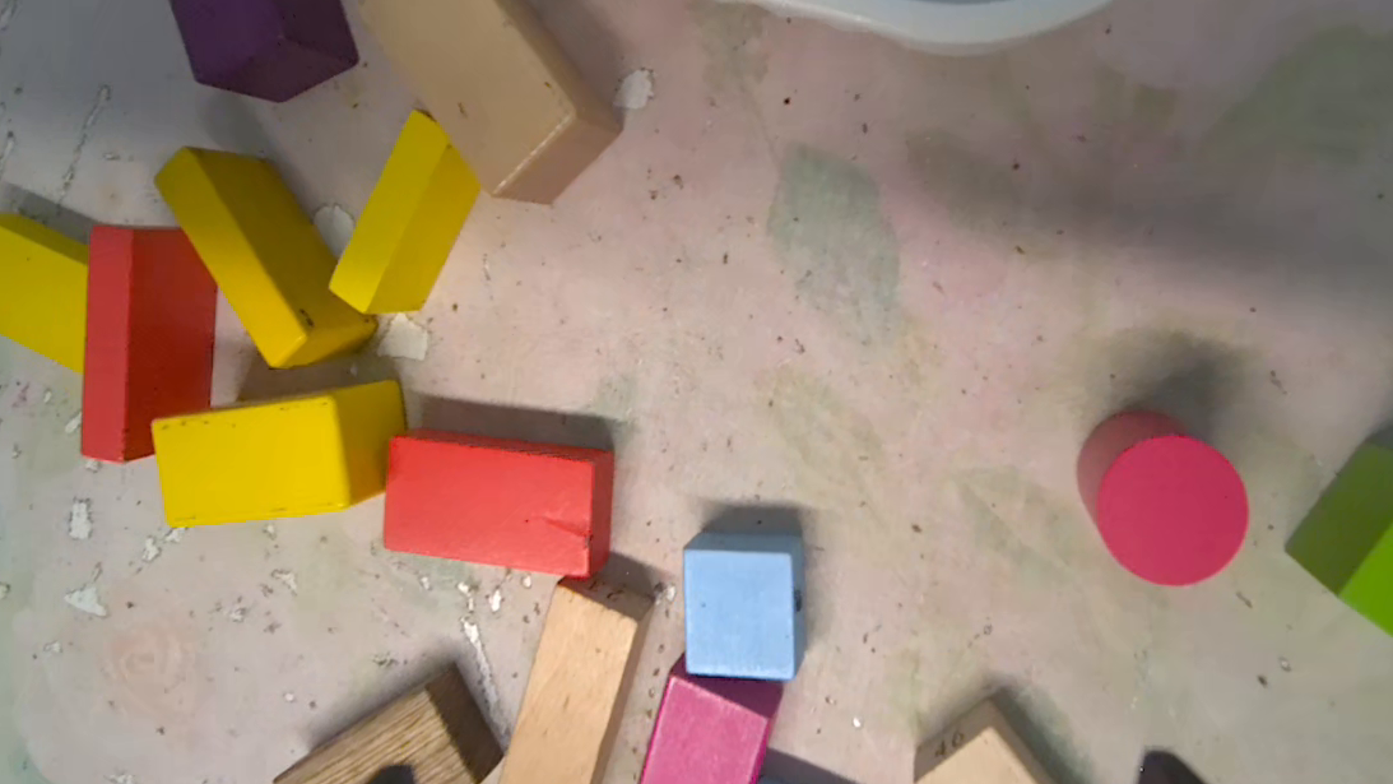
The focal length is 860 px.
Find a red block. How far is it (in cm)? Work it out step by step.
Location: (486, 501)
Opposite edges: (386, 491), (610, 516)
Apparent span = √((610 - 386)² + (516 - 491)²) = 225 px
Actual span ≈ 6.2 cm
Distance = focal length · actual span / apparent span = 860 · 6.2 / 225 = 23.7 cm
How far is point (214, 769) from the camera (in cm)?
26.7
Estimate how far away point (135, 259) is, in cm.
23.0
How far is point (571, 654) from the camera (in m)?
0.224
